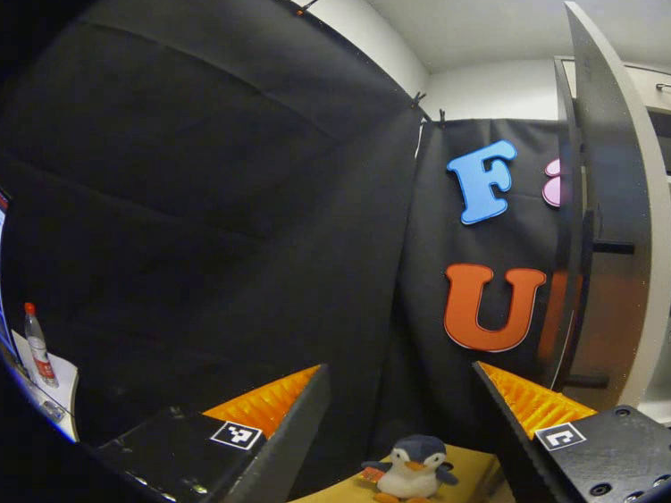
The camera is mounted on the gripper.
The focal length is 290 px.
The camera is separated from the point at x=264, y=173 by 0.595 m.
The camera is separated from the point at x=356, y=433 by 0.858 m.
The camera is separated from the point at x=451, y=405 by 0.778 m.
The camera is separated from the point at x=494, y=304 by 0.787 m.
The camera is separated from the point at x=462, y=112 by 1.551 m.
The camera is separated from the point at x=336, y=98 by 0.690 m.
